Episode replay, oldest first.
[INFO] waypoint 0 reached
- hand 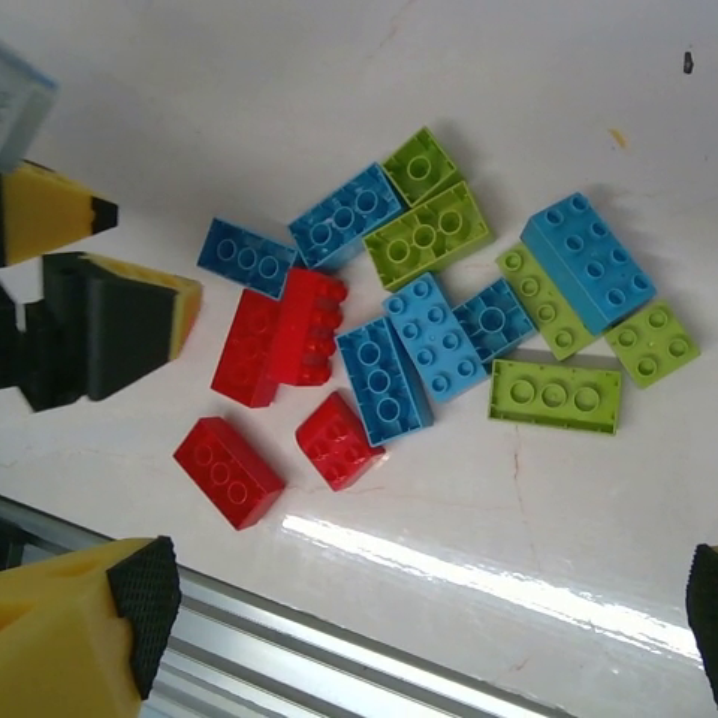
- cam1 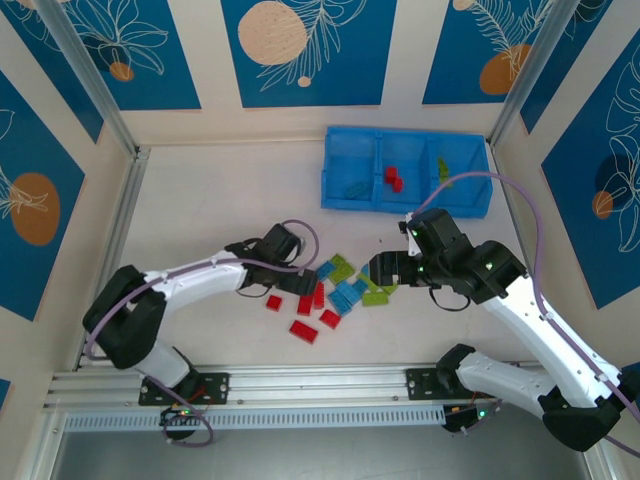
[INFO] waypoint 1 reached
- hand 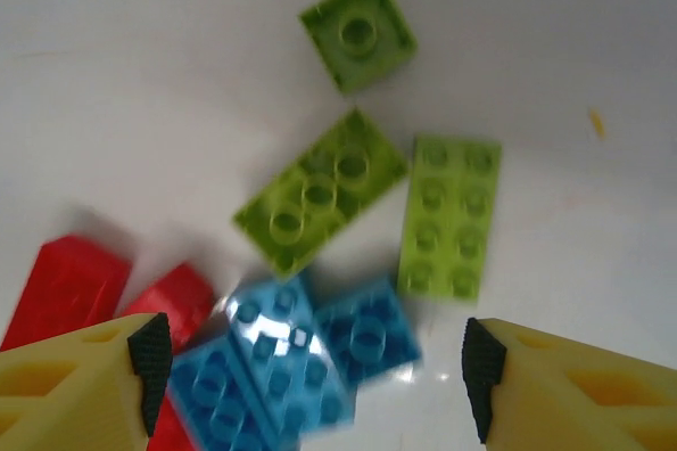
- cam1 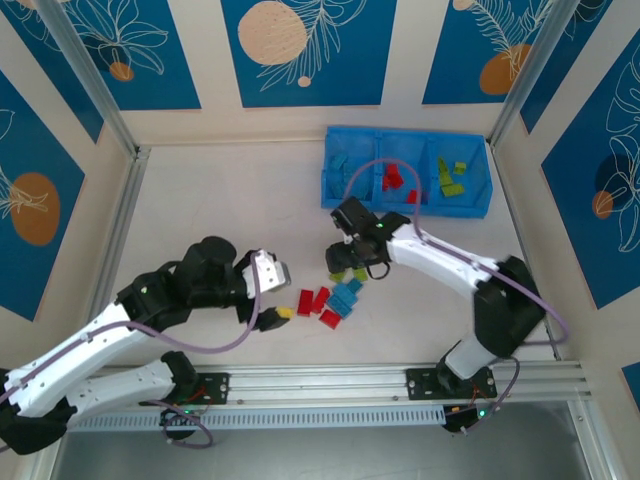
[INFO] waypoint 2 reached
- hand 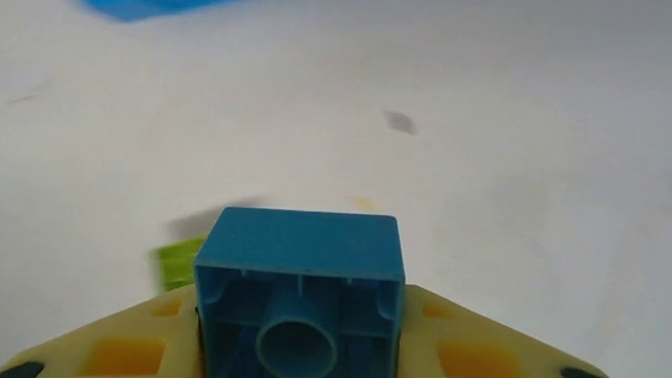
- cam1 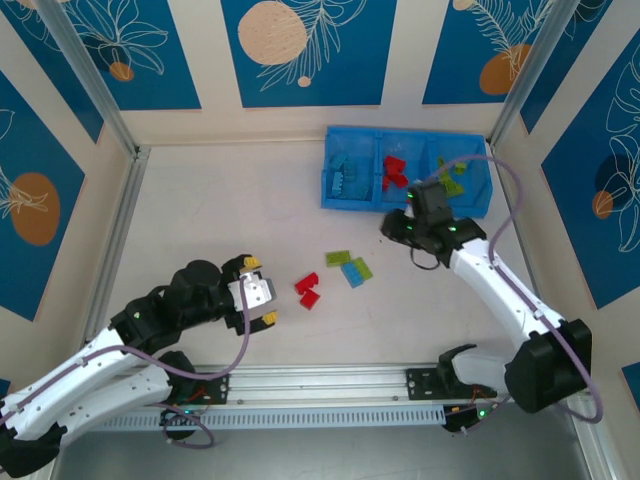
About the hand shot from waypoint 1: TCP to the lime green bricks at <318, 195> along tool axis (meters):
0.076
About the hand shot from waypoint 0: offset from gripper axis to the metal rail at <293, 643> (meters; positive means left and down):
0.082, 0.238
